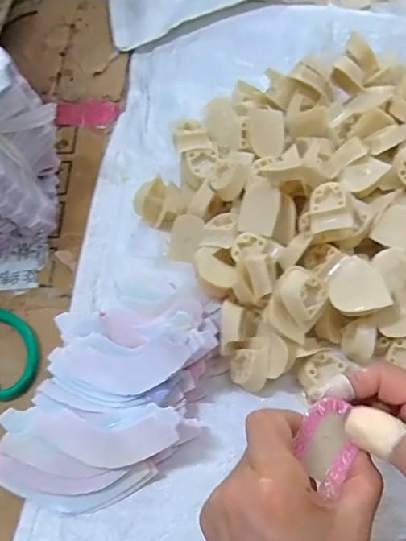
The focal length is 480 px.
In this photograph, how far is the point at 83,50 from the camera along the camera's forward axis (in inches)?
26.47

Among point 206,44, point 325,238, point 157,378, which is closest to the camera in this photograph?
point 157,378

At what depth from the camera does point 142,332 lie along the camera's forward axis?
39.1 centimetres

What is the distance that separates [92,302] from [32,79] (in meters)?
0.34

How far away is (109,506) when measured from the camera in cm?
35.9

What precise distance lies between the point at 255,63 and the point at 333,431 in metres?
0.50

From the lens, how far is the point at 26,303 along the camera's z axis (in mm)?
472

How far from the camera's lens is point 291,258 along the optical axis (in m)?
0.42

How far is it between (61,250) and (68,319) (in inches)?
3.77

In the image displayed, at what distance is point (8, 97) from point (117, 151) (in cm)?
14.2

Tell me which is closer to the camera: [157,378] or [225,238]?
[157,378]

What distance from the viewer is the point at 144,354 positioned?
0.38 meters

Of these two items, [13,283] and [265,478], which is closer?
[265,478]

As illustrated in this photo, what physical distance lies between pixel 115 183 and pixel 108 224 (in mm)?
55

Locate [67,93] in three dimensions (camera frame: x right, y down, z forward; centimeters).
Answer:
(-16.3, -20.9, 63.6)

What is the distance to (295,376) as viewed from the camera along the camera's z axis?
40.1cm

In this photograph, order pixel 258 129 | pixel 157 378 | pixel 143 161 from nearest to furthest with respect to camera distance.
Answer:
pixel 157 378 < pixel 258 129 < pixel 143 161

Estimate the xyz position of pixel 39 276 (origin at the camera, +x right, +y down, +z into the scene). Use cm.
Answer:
(-15.9, 1.0, 48.6)

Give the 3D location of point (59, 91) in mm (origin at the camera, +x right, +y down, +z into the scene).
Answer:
(-173, -212, 637)

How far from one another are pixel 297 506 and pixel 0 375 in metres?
0.31

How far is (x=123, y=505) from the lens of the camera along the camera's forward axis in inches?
14.12

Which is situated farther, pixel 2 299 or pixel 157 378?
pixel 2 299

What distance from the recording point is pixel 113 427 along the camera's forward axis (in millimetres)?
358
